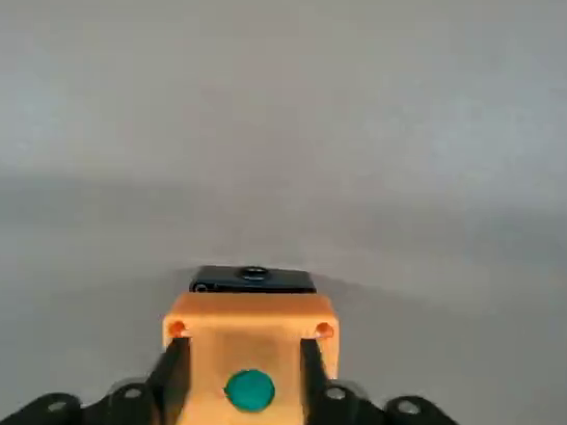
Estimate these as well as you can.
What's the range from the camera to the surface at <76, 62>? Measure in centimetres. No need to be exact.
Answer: 23 cm.
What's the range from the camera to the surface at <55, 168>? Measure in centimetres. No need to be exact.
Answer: 24 cm.
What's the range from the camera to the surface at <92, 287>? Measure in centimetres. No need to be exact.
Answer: 25 cm.
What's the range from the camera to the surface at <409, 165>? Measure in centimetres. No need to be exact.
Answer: 25 cm.
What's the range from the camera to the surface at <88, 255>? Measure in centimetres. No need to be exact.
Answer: 24 cm.
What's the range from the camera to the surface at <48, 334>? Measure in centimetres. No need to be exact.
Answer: 25 cm.
